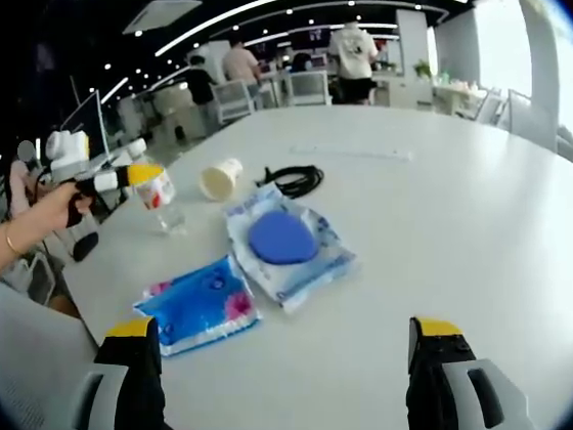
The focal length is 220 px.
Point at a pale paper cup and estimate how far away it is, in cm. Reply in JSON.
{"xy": [221, 178], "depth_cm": 38.0}
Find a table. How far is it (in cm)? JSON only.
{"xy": [432, 220], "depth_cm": 26.3}
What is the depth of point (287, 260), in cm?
25.2
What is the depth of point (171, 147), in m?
3.90
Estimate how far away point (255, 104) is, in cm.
263.9
